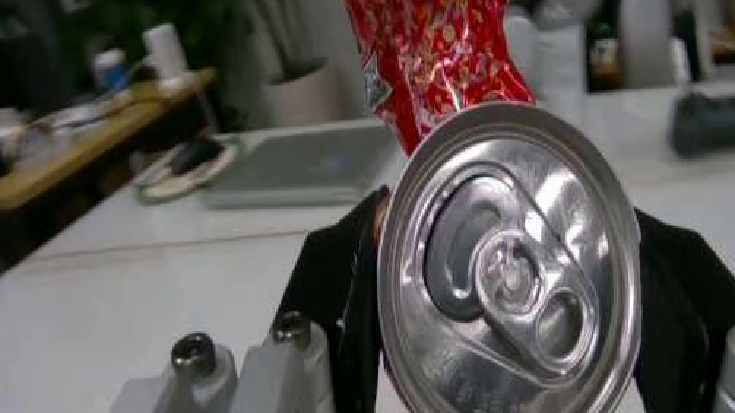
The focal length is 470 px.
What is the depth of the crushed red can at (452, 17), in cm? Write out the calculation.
Real size ≈ 4.5 cm
Opposite edges: (356, 39), (505, 6)
Size in the image = √((505 − 356)² + (39 − 6)²) = 153 px
Distance = focal length × real size ÷ size in the image = 470 × 4.5 ÷ 153 = 13.8 cm
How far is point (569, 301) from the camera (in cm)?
10.5
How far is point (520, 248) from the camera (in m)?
0.106
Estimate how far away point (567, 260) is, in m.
0.106
